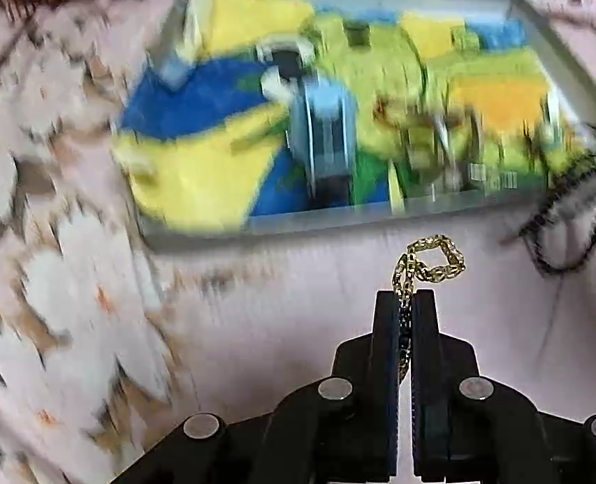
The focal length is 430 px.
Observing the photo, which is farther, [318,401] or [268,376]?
[268,376]

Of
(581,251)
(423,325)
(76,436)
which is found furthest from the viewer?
(581,251)

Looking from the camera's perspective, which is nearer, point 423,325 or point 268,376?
point 423,325

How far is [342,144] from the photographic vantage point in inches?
8.87

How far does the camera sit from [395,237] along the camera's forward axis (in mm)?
249

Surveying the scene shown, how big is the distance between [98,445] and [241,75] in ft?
0.910

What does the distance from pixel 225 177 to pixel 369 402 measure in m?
0.215

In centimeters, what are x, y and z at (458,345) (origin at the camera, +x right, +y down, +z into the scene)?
(3.6, 2.5, 9.2)

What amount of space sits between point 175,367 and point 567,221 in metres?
0.261

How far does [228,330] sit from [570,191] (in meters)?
0.234

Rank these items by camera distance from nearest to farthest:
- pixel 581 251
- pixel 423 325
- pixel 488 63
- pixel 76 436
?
pixel 423 325, pixel 76 436, pixel 581 251, pixel 488 63

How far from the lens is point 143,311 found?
0.226 m

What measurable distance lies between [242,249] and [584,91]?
1.014 feet

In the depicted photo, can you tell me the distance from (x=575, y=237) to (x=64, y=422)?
13.06 inches

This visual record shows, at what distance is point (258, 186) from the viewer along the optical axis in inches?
10.68

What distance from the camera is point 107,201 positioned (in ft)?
0.865

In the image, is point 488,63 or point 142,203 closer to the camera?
point 142,203

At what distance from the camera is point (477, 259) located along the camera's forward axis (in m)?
0.240

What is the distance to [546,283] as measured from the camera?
23.0cm

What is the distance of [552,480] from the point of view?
0.050 m

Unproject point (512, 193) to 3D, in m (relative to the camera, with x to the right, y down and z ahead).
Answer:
(0.125, -0.028, 0.229)

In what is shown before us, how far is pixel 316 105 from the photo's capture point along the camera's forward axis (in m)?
0.232

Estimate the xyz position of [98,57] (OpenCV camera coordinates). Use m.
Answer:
(-0.196, -0.160, 0.345)
